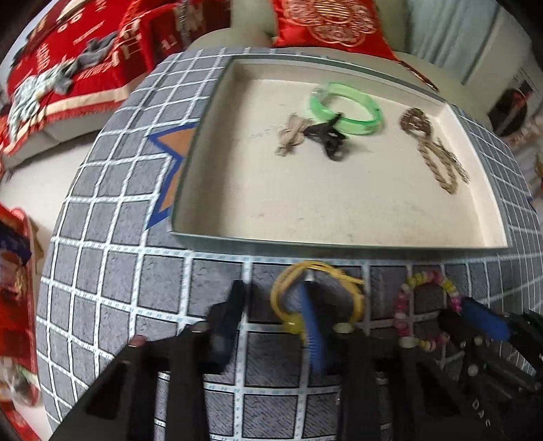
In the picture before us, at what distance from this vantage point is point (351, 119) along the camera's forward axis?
6.04 inches

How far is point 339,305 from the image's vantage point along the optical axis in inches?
4.45

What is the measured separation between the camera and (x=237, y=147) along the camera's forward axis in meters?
0.153

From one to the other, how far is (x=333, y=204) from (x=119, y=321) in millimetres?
163

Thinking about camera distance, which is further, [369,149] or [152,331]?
[369,149]

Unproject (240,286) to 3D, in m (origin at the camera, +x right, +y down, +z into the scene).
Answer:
(-0.017, 0.036, 0.112)

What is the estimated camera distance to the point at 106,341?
97 millimetres

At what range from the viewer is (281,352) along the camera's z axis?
4.03 inches

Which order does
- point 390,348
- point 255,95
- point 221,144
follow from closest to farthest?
point 390,348 < point 221,144 < point 255,95

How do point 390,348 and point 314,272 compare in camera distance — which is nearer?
point 390,348

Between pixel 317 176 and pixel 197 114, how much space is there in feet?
0.418

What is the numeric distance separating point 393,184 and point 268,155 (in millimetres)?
98

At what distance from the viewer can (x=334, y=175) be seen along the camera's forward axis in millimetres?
144

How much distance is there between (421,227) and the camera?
0.131 metres

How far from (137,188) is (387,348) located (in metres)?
0.185

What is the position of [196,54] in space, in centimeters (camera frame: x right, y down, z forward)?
(-11.4, -25.6, 24.1)

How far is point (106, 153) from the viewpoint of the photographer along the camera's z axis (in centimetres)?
16.1

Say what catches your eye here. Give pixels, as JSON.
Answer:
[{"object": "yellow cord bracelet", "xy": [316, 293]}]
